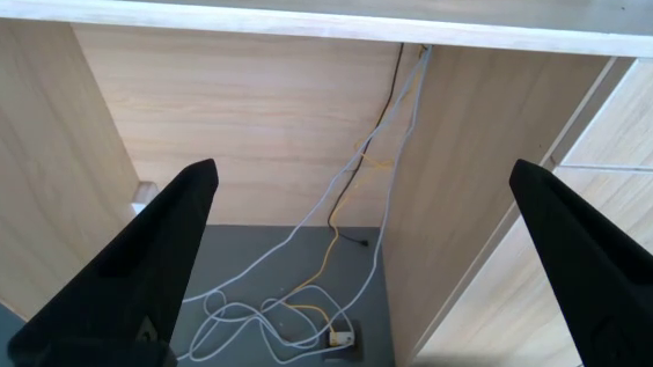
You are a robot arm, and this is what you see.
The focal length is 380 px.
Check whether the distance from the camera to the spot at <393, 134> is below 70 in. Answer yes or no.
yes
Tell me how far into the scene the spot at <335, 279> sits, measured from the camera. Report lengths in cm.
120.1
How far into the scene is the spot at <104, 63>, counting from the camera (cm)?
87.8
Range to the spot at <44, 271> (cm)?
76.3
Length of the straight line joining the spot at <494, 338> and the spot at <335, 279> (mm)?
530
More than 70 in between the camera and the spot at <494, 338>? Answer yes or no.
no
